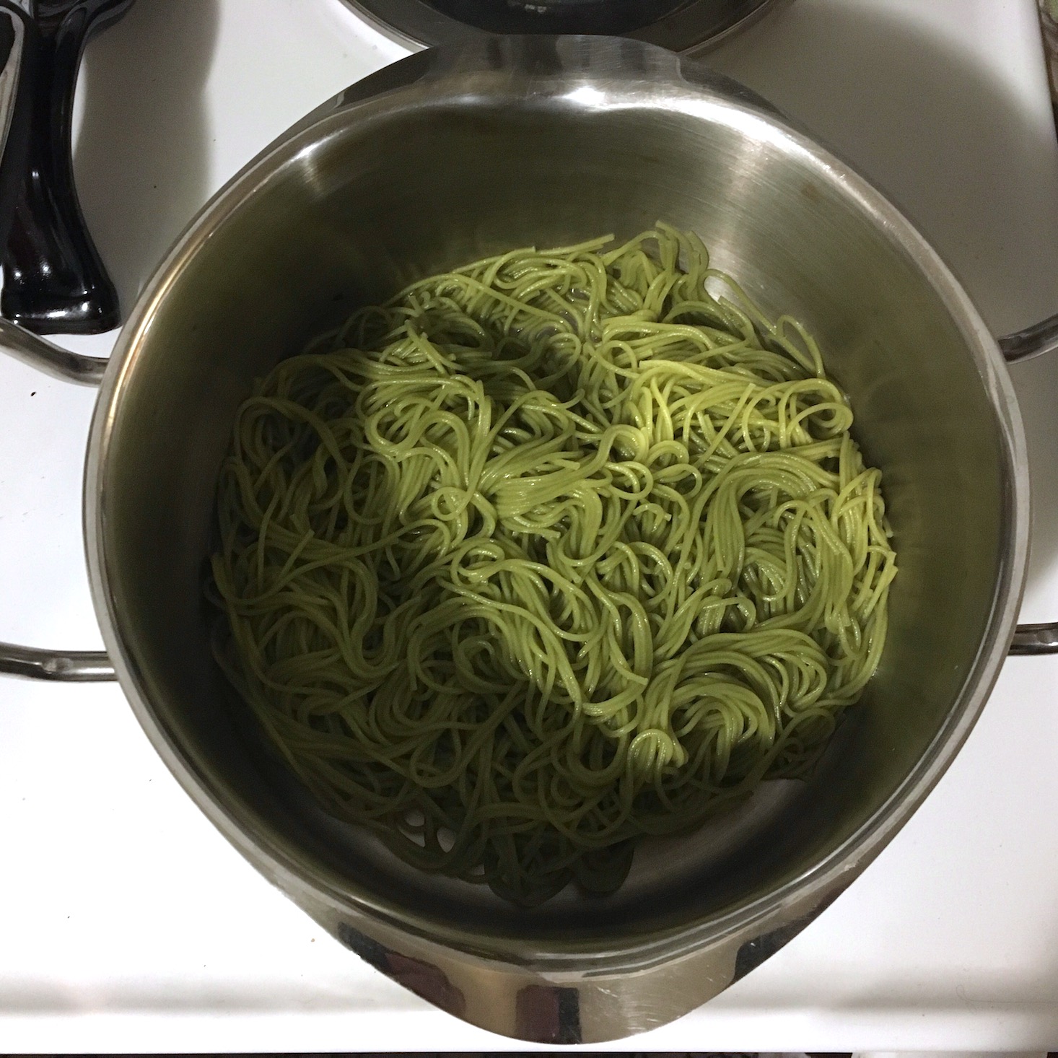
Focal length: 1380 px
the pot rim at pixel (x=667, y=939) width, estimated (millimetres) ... 235
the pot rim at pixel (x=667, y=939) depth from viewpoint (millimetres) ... 338
